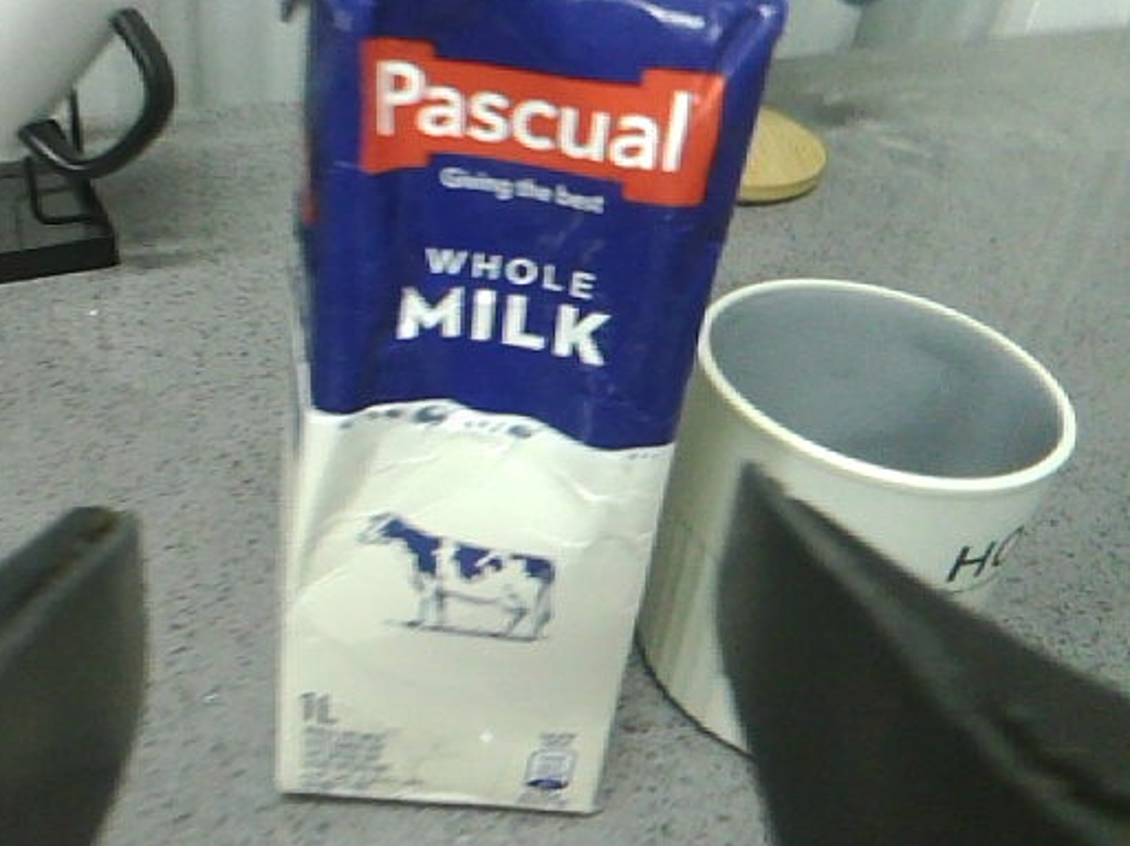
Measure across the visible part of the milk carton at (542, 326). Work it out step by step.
True size ≈ 6.8 cm
Edge pixels: (303, 322), (697, 329)
Size in the image = √((697 − 303)² + (329 − 322)²) = 394 px
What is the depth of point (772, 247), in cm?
51.8
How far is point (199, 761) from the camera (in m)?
0.263
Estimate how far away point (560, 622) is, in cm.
22.0
